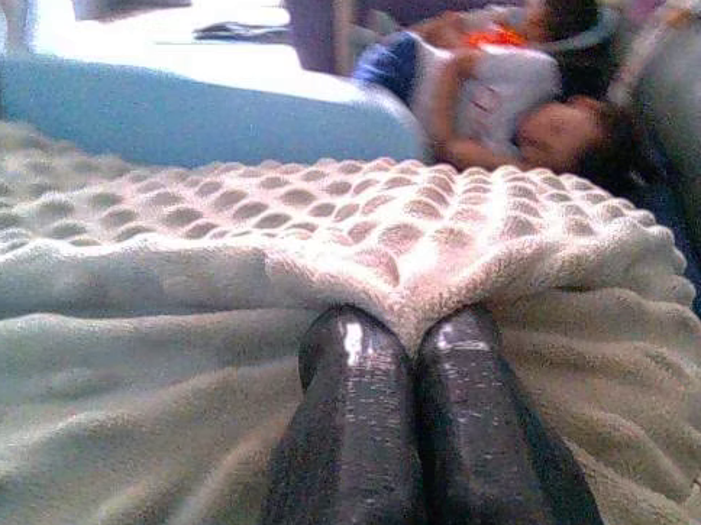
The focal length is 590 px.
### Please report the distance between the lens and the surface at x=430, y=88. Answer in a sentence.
The range from the camera to the surface at x=430, y=88 is 1.078 metres.

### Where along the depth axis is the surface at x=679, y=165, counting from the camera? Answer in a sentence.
Relative to the camera, the surface at x=679, y=165 sits at a depth of 0.937 metres.

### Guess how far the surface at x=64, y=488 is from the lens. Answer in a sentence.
The camera is separated from the surface at x=64, y=488 by 0.088 metres.

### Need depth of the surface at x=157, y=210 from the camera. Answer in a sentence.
From where the picture was taken, the surface at x=157, y=210 is about 0.193 metres away.

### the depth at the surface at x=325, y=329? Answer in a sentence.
The scene depth at the surface at x=325, y=329 is 0.085 metres.

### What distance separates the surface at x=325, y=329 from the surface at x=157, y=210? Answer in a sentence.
A straight line from the surface at x=325, y=329 to the surface at x=157, y=210 would be 0.126 metres long.

